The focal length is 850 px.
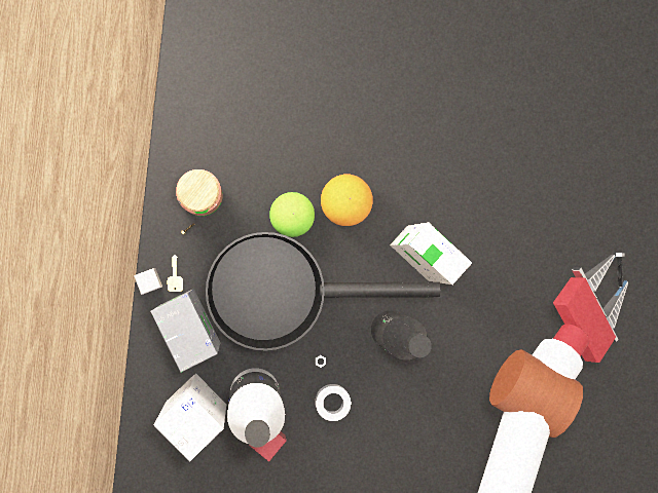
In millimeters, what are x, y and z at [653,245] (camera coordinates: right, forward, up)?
(526, 1368, 1)

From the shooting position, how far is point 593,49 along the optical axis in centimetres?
136.0

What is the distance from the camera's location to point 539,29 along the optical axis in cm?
135.1

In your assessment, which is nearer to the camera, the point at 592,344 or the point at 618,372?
the point at 592,344

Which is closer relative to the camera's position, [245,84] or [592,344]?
[592,344]

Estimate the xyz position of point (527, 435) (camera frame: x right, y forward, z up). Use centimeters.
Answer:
(24.9, 105.8, -23.8)

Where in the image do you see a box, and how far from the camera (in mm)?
[431, 254], 1171 mm

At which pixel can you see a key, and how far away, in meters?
[175,278], 1.289 meters

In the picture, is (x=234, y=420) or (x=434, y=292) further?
(x=434, y=292)

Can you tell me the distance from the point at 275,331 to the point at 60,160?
0.933m

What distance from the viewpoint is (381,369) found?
132.3cm

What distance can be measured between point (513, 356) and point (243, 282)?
42.8cm

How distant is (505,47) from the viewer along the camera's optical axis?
1.346m

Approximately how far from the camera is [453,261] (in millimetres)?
1174

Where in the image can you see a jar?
[199, 192]

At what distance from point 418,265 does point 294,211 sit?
20.3 cm

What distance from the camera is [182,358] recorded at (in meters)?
1.148

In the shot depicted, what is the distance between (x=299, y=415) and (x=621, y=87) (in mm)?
735

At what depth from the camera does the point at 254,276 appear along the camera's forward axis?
1300 millimetres

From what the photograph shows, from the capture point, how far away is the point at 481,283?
1.340m
